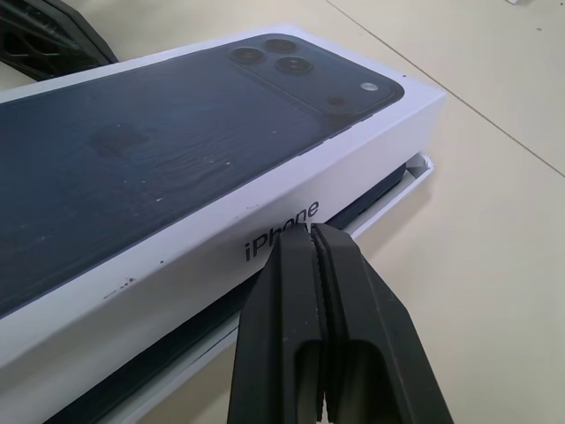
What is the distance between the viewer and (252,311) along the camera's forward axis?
0.216 feet

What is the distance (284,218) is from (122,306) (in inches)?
1.78

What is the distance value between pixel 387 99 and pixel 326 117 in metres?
0.029

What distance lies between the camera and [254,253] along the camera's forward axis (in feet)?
0.313

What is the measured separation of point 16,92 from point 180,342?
102 millimetres

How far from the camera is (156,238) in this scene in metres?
0.076

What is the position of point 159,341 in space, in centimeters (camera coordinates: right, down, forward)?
(-3.0, 3.3, 8.8)

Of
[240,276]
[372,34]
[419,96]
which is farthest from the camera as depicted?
[372,34]

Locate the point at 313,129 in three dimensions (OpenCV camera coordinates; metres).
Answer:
(0.011, -0.026, 0.110)

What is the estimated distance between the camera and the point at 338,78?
0.459 feet

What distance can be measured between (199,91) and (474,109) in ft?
0.598

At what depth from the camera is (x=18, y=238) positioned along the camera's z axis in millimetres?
76

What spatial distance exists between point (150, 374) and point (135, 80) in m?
0.099

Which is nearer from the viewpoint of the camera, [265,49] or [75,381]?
[75,381]

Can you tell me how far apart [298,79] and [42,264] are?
0.107 metres

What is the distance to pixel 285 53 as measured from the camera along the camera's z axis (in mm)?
154

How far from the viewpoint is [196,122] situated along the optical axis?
0.109 metres

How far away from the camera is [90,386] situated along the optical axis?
0.256 ft

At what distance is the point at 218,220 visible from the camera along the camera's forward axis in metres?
0.081

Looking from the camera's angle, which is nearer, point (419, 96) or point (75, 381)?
point (75, 381)

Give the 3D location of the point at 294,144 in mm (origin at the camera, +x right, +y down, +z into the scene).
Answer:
(5, -20, 104)

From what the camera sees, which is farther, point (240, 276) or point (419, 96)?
point (419, 96)

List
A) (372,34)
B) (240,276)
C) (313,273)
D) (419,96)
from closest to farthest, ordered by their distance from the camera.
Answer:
(313,273) → (240,276) → (419,96) → (372,34)
